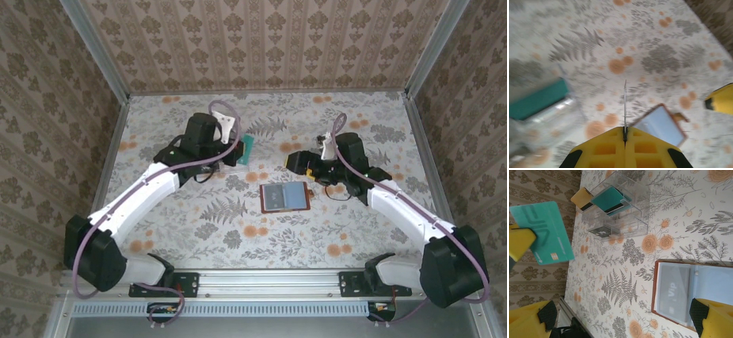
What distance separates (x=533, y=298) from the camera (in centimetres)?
66.2

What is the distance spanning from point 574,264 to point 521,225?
48.5 centimetres

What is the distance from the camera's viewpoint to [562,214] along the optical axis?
70.8cm

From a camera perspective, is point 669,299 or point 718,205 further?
point 669,299

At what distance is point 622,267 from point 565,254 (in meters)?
0.189

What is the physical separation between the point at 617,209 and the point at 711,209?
177mm

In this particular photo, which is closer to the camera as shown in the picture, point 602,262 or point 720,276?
point 720,276

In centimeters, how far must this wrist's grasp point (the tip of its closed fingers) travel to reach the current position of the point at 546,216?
14.6

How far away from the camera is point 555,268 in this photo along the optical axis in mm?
715

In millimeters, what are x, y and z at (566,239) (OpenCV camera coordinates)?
(-76, -20, 187)

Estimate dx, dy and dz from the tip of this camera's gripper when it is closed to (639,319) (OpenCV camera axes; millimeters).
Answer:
(36, 109, 205)

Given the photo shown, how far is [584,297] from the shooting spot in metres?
0.511

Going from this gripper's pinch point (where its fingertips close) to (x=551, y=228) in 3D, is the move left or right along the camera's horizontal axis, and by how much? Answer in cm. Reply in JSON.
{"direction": "left", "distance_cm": 9.2}

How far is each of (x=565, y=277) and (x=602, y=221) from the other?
0.524 m

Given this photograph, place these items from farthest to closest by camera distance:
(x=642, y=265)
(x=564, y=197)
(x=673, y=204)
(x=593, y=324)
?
(x=564, y=197) → (x=593, y=324) → (x=642, y=265) → (x=673, y=204)

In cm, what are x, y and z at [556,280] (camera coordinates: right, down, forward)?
(-35.1, 14.3, 72.2)

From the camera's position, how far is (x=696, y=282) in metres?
0.205

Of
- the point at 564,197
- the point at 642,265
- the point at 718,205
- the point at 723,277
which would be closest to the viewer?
the point at 723,277

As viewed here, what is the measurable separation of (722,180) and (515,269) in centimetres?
77.2

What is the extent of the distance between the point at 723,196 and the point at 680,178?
90mm

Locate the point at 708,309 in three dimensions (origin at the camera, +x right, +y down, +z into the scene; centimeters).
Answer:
(4.9, 3.1, 7.5)

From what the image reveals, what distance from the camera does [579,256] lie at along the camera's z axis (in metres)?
0.591

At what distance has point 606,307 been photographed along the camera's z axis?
40.0 centimetres

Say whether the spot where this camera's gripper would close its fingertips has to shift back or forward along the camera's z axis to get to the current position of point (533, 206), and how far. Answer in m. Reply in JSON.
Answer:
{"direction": "forward", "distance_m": 0.066}

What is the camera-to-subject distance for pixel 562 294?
0.747 metres

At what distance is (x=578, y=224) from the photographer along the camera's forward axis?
0.641 metres
